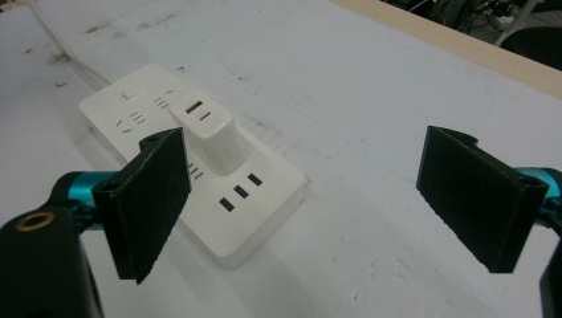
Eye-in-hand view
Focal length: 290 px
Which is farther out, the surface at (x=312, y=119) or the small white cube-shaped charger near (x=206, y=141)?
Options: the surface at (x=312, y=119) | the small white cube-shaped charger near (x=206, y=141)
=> the surface at (x=312, y=119)
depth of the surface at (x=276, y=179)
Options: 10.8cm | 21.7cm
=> 21.7cm
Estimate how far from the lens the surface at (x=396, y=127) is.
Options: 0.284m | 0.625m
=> 0.284m
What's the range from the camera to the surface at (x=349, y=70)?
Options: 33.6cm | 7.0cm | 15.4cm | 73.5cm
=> 33.6cm
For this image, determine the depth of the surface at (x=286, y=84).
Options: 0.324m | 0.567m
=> 0.324m
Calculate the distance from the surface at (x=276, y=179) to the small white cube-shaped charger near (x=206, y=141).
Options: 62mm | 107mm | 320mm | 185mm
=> 62mm
